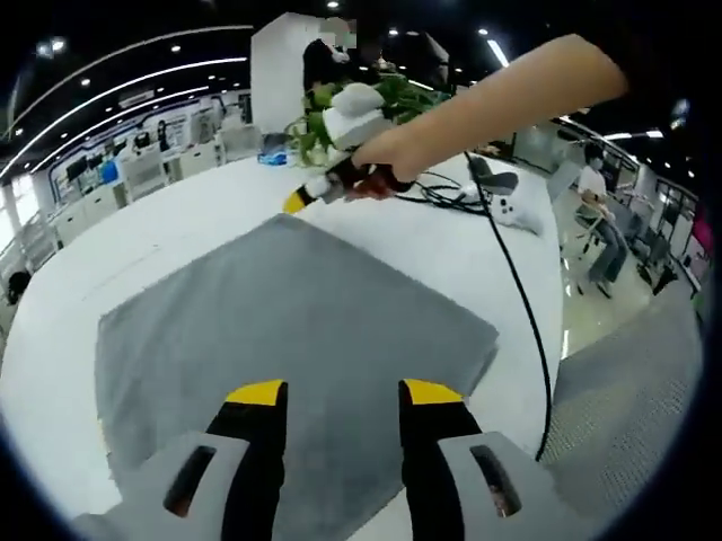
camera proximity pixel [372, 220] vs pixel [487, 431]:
Pixel [487, 431]
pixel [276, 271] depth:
28.4cm
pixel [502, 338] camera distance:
20.7cm
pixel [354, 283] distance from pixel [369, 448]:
17.5cm
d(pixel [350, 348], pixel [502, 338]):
15.7cm
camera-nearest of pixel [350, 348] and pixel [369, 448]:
Pixel [369, 448]
